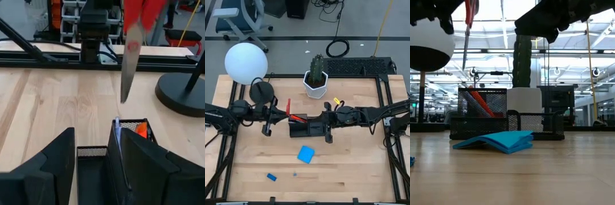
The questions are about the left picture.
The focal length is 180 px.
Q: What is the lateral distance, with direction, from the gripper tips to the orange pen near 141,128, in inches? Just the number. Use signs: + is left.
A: -3.0
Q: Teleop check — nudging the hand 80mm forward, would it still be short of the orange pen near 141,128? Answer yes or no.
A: Yes.
